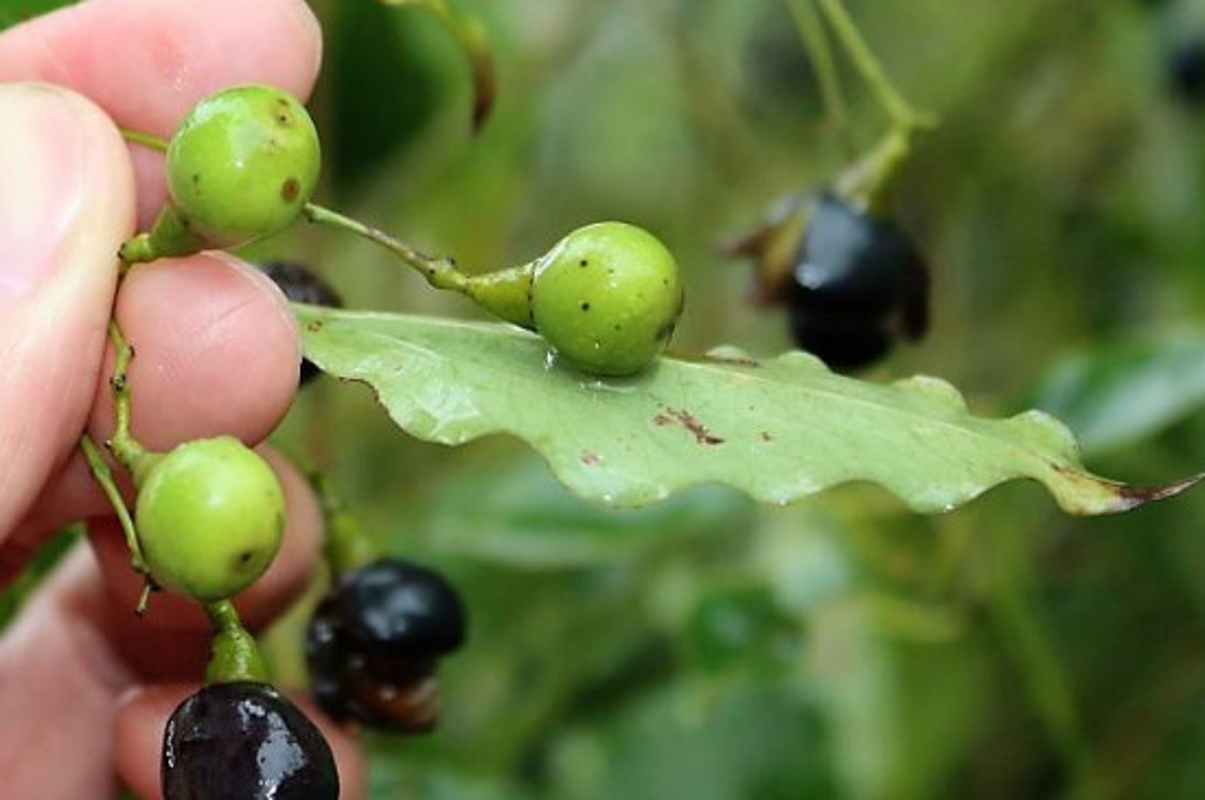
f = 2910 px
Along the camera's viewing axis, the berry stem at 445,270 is 21.5 centimetres out.
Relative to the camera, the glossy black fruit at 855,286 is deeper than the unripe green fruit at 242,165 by 6.7 centimetres.
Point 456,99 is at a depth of 36.5 centimetres.
